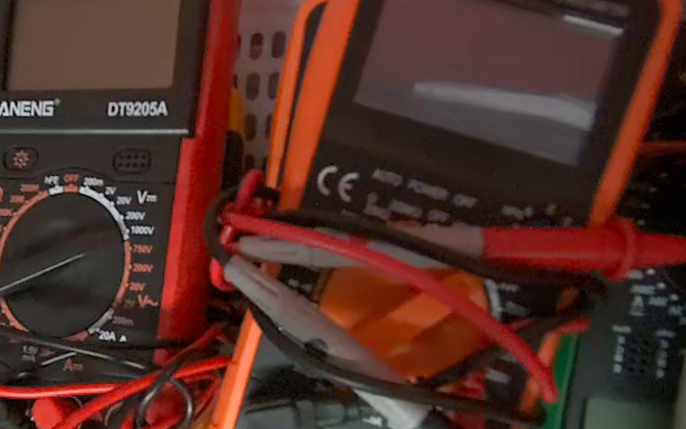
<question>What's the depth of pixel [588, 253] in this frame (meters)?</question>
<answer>about 0.150 meters</answer>
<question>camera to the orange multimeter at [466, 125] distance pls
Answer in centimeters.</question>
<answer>about 16.3 centimeters</answer>
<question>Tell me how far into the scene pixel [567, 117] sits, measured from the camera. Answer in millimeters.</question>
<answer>about 164 millimeters</answer>
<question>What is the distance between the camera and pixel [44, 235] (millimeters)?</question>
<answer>about 178 millimeters</answer>
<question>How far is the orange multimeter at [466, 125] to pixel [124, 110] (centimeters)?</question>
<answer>about 10.1 centimeters</answer>
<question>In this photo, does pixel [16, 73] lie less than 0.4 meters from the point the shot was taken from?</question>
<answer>yep</answer>
